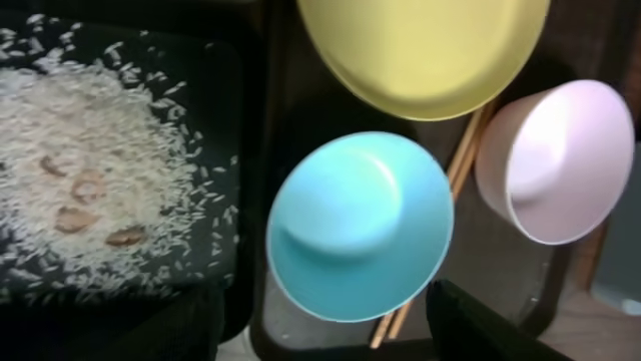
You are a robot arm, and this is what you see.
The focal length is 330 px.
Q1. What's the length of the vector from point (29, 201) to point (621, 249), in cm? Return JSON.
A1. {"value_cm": 48.0}

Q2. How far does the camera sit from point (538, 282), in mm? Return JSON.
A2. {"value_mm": 314}

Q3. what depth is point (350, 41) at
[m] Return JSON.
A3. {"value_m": 0.213}

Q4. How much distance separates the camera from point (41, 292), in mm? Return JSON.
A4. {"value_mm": 194}

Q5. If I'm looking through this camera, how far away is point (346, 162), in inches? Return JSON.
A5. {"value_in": 9.0}

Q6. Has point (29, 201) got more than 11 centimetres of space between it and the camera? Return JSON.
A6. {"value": true}

